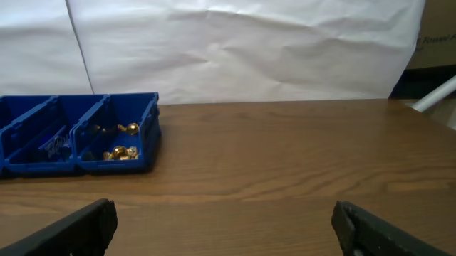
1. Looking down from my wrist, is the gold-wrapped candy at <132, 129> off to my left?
Yes
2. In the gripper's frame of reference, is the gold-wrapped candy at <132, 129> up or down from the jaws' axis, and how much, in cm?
14.9 down
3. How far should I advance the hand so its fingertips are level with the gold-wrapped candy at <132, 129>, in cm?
34.1
